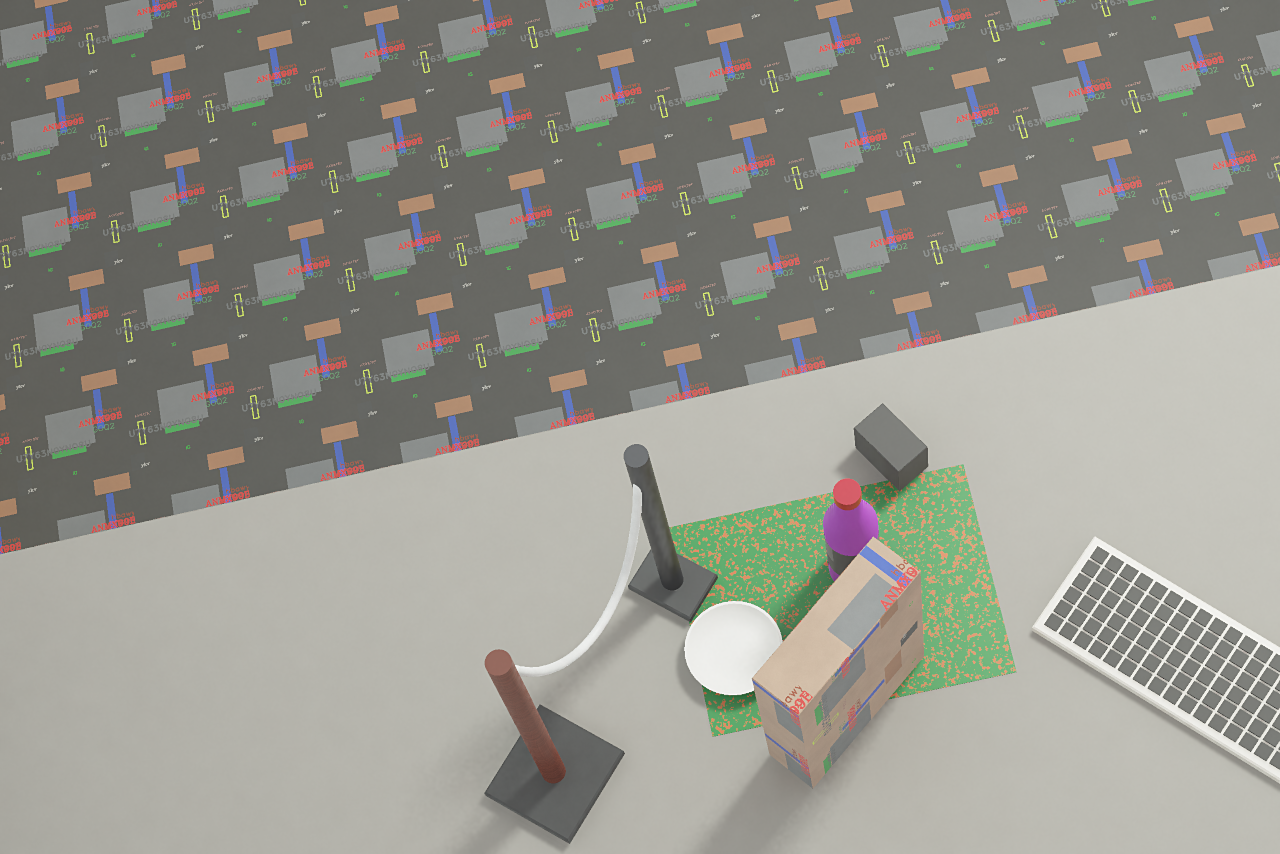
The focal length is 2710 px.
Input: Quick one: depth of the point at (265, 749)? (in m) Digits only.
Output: 3.07
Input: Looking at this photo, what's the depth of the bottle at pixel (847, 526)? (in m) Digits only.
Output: 2.91
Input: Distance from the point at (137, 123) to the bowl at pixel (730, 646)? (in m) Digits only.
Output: 1.77
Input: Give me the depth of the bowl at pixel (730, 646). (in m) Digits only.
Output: 3.05
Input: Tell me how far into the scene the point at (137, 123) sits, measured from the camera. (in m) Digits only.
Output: 4.38
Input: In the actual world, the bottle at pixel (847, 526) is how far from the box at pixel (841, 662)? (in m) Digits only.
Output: 0.22
